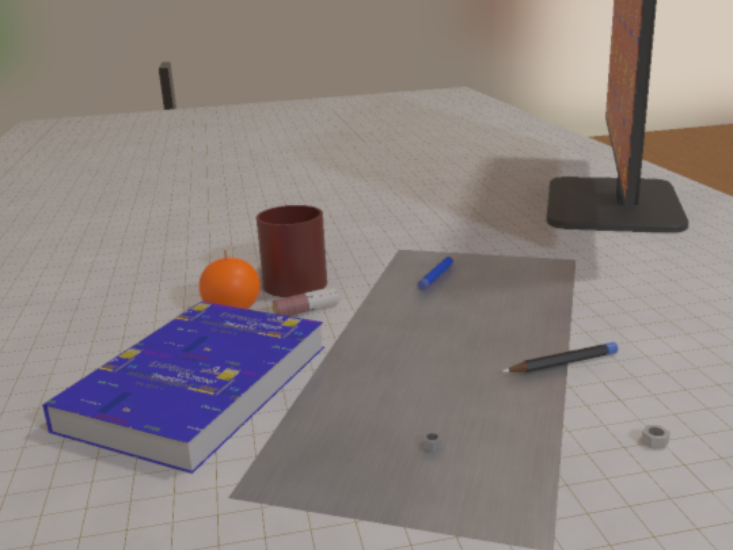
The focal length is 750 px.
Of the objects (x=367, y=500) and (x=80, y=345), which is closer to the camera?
(x=367, y=500)

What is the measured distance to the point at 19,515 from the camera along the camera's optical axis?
0.480 meters

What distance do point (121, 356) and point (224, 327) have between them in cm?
9.0

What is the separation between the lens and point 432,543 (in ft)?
1.451

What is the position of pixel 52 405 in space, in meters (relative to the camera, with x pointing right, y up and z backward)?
(-0.232, -0.096, -0.554)

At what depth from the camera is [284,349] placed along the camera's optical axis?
24.38 inches

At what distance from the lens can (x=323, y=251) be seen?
0.789m

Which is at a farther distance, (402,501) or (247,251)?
(247,251)

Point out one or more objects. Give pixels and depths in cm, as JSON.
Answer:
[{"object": "battery", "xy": [306, 302], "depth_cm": 73.6}, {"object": "nut", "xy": [656, 436], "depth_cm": 51.6}, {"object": "pencil", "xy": [565, 357], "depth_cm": 62.3}, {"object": "monitor", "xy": [602, 194], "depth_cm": 103.5}]

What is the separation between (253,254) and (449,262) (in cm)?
24.1

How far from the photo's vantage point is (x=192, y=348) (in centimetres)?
62.8

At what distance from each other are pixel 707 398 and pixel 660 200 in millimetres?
488

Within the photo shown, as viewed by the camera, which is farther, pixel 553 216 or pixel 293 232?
pixel 553 216

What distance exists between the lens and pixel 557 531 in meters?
0.447

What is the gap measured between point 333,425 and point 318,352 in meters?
0.116

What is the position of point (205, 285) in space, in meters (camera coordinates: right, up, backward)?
(-0.155, -0.010, -0.721)

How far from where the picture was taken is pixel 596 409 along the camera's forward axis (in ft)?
1.854

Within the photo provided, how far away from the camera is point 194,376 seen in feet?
1.915
